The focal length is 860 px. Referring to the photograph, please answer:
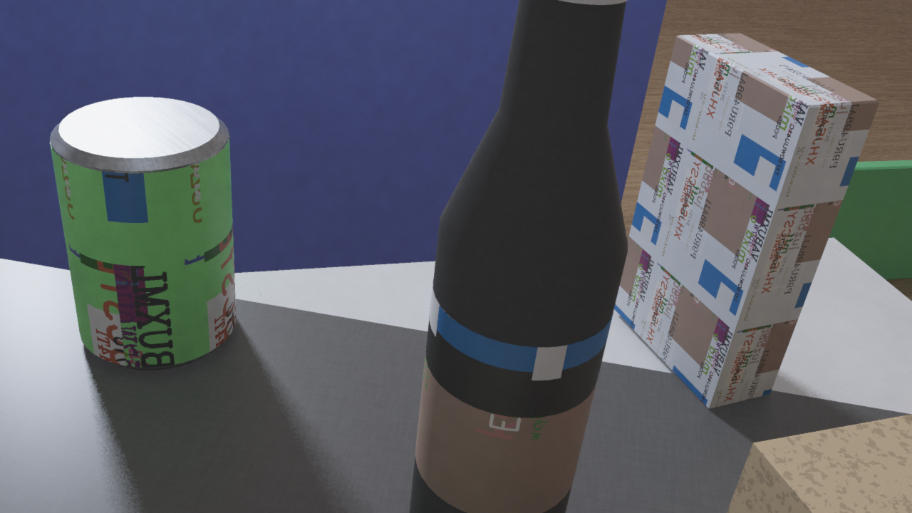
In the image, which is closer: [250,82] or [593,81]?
[593,81]

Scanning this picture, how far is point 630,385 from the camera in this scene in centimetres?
43.3

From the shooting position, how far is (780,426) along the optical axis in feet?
1.371

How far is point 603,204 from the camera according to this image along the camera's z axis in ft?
0.821

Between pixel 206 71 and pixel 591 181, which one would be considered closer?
pixel 591 181

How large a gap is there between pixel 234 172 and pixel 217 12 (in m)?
0.147

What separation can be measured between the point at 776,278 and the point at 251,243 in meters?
0.561

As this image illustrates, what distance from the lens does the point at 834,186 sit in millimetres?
373

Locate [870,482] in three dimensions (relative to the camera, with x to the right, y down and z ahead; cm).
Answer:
(14.7, 8.0, 30.7)

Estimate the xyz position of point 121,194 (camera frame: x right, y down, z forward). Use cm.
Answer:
(-13.7, -2.6, 35.3)

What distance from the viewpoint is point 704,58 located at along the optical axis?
0.394m

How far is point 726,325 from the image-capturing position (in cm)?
40.3

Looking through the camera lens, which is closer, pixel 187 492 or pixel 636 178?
pixel 187 492

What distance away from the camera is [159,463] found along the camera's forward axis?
0.358 metres

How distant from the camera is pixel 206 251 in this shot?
387 mm

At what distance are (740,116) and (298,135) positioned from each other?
49.3cm

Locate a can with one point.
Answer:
(147, 229)

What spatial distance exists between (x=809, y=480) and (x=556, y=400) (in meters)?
0.103
